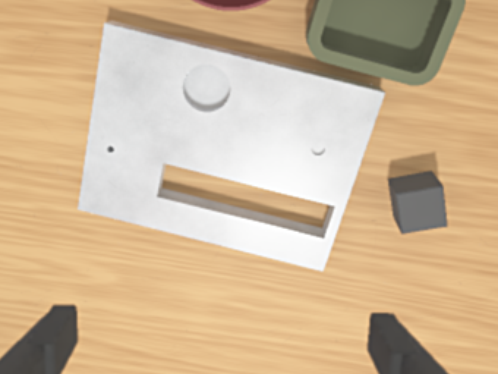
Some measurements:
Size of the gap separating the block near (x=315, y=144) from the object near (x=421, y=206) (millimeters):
29
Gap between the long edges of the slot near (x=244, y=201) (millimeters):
31
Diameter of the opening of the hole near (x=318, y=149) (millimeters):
10
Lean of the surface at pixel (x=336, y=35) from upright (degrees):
90
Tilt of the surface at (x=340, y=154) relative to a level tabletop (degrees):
0
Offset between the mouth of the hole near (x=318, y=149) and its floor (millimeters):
3
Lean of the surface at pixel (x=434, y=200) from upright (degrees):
90
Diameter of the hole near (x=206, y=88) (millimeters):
37
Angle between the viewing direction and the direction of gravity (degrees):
22
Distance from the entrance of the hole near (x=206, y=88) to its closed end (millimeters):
9
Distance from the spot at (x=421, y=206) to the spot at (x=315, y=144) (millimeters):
93
